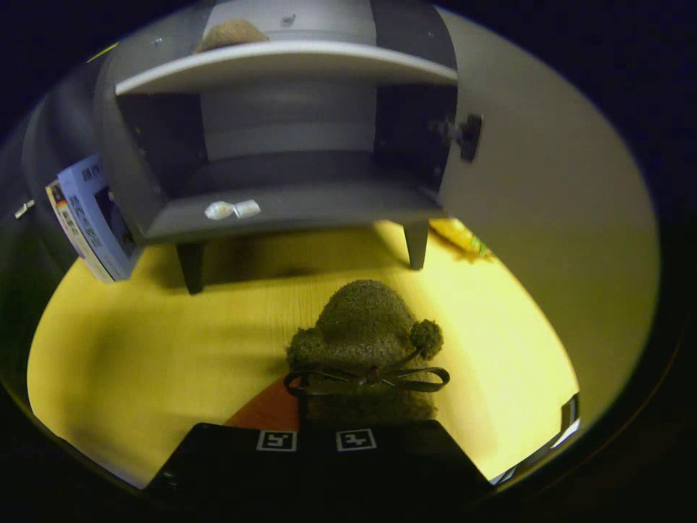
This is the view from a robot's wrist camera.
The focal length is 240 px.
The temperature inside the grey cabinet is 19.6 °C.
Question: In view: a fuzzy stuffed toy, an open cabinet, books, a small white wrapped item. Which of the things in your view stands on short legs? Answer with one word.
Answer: Cabinet

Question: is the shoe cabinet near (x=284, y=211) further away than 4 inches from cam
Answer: yes

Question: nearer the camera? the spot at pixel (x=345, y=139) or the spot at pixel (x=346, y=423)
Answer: the spot at pixel (x=346, y=423)

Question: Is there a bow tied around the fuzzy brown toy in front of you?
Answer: Yes, a thin dark ribbon is tied in a bow around it.

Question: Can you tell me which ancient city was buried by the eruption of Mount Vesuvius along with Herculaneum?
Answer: Pompeii

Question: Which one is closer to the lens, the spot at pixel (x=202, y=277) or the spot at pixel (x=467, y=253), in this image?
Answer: the spot at pixel (x=202, y=277)

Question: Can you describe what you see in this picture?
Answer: A fuzzy brown stuffed toy is near my gripper on a yellow surface, with an open grey cabinet on short legs behind it and some books to the left.

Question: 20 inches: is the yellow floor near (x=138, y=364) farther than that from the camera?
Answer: no

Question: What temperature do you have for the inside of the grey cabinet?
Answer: It is 19.6 °C inside the grey cabinet.

